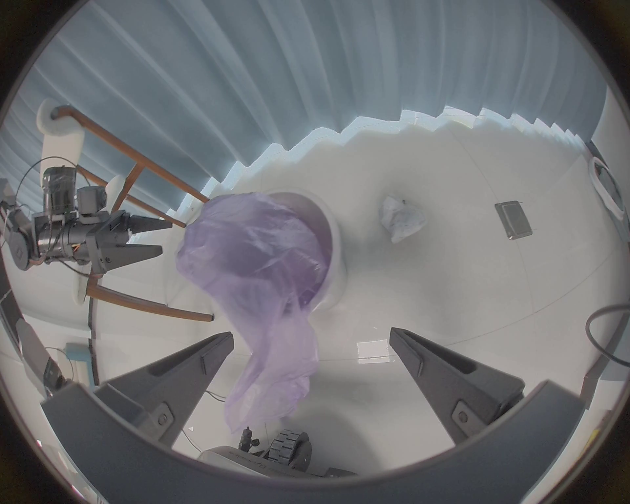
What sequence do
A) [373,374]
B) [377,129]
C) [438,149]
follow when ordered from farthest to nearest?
[377,129], [438,149], [373,374]

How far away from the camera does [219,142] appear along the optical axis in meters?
0.609

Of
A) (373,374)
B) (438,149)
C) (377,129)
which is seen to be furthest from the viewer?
(377,129)

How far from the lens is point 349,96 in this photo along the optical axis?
478mm

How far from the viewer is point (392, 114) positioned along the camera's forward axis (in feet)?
1.613

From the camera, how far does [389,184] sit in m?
0.477

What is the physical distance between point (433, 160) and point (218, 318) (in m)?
0.909

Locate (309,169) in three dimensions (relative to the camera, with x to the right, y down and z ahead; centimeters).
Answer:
(-1.7, -31.3, 60.2)

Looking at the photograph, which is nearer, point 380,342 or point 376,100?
point 380,342

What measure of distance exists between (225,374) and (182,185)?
649 millimetres

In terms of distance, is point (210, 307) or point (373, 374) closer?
point (373, 374)

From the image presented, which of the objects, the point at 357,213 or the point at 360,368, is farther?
the point at 357,213

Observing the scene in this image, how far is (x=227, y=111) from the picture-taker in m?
0.458

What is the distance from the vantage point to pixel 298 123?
1.841ft

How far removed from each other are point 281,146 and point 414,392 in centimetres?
100.8

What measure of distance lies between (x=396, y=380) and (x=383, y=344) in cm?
9.8

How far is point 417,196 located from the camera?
17.20 inches

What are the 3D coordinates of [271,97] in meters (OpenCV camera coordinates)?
(-0.140, -0.503, 0.423)

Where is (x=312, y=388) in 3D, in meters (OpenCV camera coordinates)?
(-0.005, 0.349, 0.365)

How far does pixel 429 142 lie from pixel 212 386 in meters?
1.170

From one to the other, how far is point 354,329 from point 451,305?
24.4 cm

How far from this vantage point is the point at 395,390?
30.6 cm

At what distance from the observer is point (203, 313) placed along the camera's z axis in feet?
1.806
